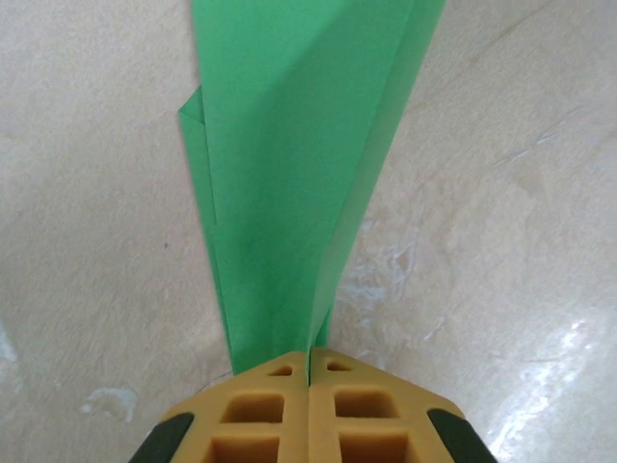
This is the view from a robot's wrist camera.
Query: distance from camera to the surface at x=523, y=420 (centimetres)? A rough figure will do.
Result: Approximately 9 centimetres
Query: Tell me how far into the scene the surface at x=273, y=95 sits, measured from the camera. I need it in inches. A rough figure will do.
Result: Approximately 5 inches
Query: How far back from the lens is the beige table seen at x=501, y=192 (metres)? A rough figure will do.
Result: Approximately 0.11 metres
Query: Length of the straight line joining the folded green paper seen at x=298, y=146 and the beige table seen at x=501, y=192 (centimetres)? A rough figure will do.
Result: Approximately 6 centimetres
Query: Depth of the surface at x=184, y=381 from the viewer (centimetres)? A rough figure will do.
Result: Approximately 10 centimetres
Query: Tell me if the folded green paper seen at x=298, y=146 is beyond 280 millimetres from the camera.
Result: No
